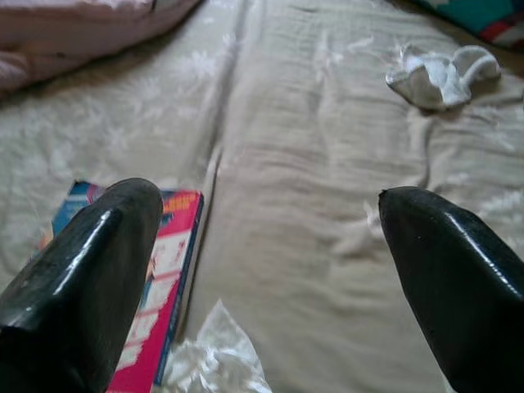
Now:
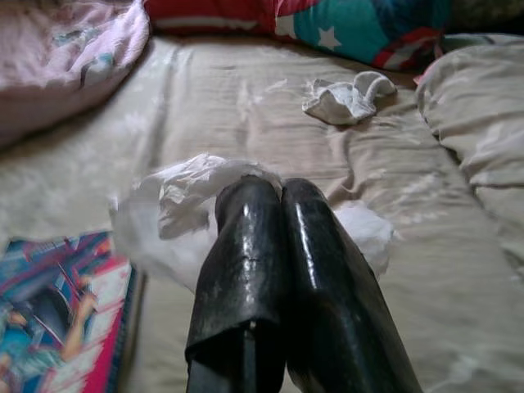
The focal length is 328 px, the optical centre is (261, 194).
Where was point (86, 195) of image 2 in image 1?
[148, 141]
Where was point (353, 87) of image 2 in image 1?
[450, 63]
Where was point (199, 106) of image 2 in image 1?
[272, 55]
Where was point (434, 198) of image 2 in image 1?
[516, 222]
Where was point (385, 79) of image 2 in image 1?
[492, 59]
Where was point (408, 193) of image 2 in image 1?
[488, 210]
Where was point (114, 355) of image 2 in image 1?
[168, 328]
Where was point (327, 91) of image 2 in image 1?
[423, 67]
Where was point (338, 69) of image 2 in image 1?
[436, 34]
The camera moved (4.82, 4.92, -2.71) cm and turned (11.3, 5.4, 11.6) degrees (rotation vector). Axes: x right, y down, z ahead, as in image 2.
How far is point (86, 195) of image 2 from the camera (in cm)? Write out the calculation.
Same point in image 1: (148, 141)
Lens distortion: small
Corrected for the turn = (148, 141) rotated by (-11.3, -5.4, -11.6) degrees = (111, 233)
Shift in y = 233 - 195 = 38 px
Pixels from centre = 233 - 194 = 39 px
Depth = (focal length * move down - pixels from centre * move ahead) / shift = (328 * 4.92 - 39 * (-2.71)) / 38 = (1613.76 - (-105.69)) / 38 = 1719.45 / 38 = 45.2 cm
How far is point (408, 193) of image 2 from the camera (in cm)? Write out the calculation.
Same point in image 1: (488, 210)
Lens distortion: small
Corrected for the turn = (488, 210) rotated by (-11.3, -5.4, -11.6) degrees = (453, 231)
Shift in x = 453 - 408 = 45 px
Pixels from centre = 453 - 261 = 192 px
Depth = (focal length * move right - pixels from centre * move ahead) / shift = (328 * 4.82 - 192 * (-2.71)) / 45 = (1580.96 - (-520.32)) / 45 = 2101.28 / 45 = 46.7 cm
